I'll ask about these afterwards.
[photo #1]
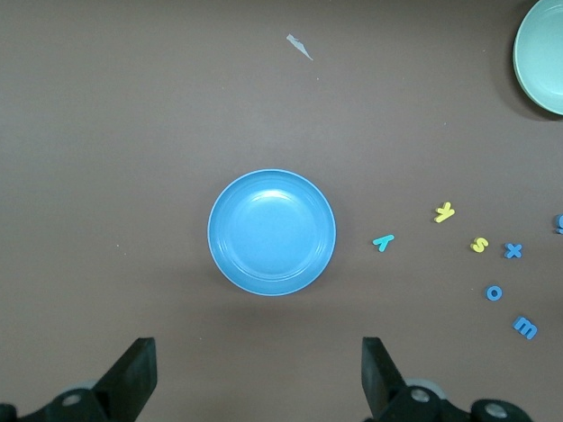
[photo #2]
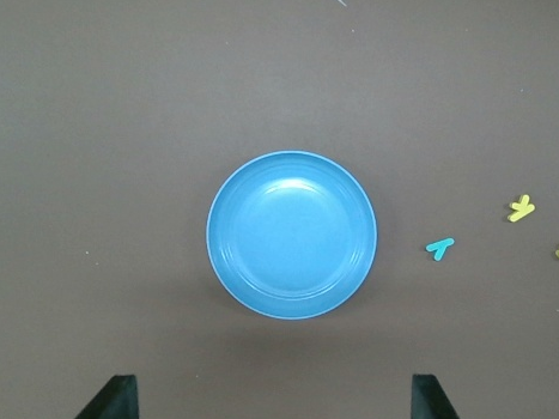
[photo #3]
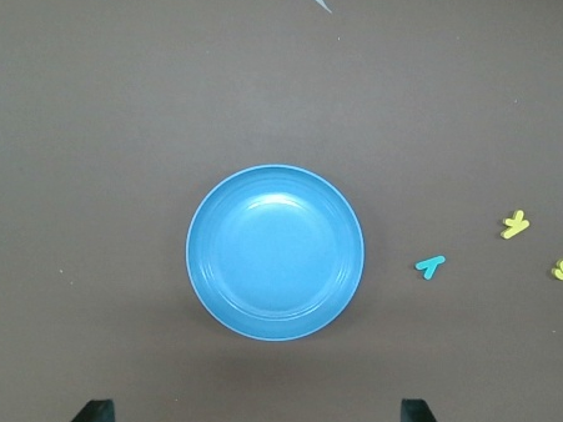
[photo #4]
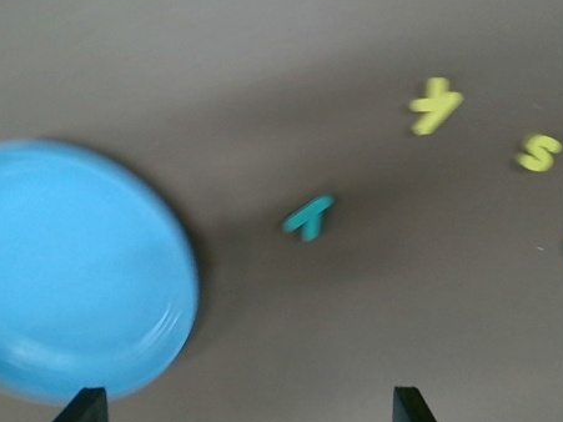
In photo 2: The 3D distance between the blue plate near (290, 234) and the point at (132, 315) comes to 218 mm.
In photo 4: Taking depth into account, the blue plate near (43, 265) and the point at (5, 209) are 47 mm apart.
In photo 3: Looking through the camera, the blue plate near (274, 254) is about 555 mm away.
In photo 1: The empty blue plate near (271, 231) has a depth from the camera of 558 mm.
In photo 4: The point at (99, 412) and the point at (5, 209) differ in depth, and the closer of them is the point at (99, 412).
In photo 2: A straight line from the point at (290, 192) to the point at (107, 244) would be 231 mm long.
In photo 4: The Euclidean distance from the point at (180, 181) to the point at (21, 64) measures 122 mm.
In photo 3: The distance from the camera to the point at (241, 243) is 554 mm.
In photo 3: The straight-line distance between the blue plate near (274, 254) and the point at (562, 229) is 339 mm.
